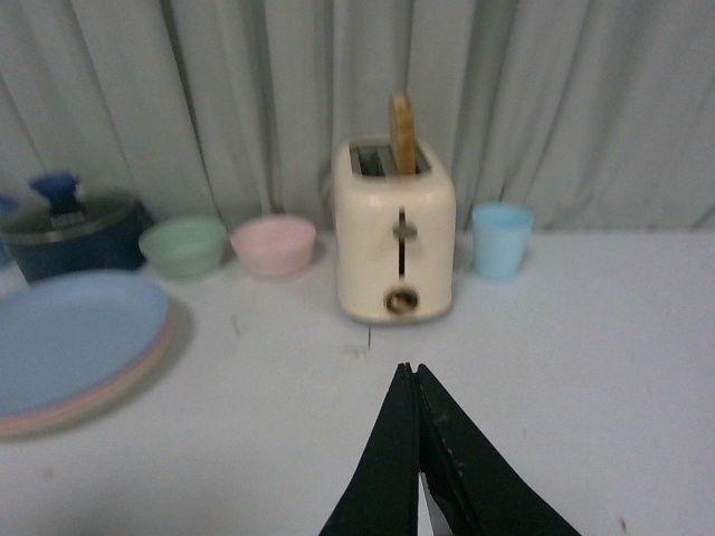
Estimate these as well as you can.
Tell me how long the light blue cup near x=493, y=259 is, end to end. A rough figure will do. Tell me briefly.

0.10 meters end to end.

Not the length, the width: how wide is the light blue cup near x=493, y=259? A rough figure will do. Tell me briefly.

About 0.07 meters.

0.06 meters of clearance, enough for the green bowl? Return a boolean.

False

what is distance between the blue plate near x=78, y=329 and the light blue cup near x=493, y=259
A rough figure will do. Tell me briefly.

Roughly 0.51 meters.

